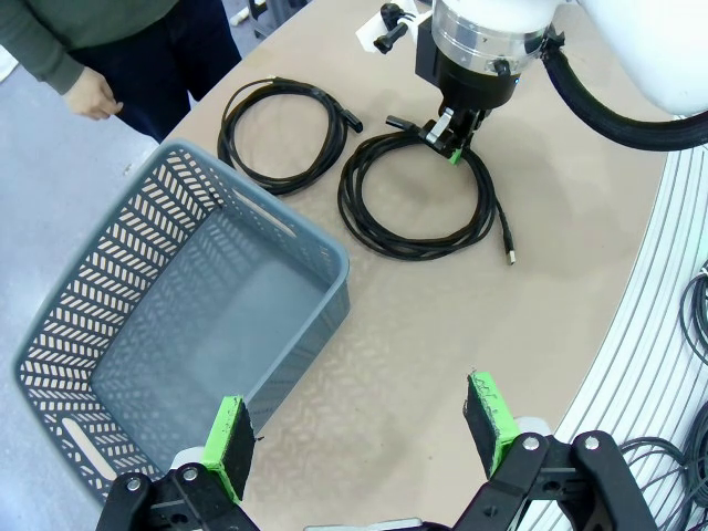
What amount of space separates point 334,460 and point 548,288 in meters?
0.283

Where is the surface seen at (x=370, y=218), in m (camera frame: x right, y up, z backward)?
(0.017, 0.055, -0.415)

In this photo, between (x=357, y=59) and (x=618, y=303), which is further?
(x=357, y=59)

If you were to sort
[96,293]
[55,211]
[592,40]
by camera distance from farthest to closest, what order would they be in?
1. [55,211]
2. [592,40]
3. [96,293]

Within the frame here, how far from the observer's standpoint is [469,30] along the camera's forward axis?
0.234 metres

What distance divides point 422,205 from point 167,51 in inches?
25.82

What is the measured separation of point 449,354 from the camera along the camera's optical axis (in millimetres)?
383

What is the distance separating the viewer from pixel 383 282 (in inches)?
16.15

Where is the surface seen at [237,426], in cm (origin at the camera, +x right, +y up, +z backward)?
(-3.7, -4.9, -11.7)

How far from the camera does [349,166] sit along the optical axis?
43.9 cm

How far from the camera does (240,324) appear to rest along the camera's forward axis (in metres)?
0.409

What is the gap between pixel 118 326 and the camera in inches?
16.38

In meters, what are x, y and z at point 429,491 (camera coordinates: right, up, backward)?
(0.075, -0.216, -0.347)

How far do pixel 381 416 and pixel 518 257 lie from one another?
8.60 inches

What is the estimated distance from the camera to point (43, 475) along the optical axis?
3.526ft

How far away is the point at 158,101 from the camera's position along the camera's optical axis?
781mm

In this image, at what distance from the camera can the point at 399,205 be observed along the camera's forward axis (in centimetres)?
43.3

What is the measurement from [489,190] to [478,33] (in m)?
0.204

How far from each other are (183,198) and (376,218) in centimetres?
21.1

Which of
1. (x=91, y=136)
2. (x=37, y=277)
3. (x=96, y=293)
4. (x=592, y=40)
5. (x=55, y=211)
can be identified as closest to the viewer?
(x=96, y=293)

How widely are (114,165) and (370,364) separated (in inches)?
65.56

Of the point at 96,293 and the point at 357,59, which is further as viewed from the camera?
the point at 357,59

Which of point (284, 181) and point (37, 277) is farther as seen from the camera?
point (37, 277)
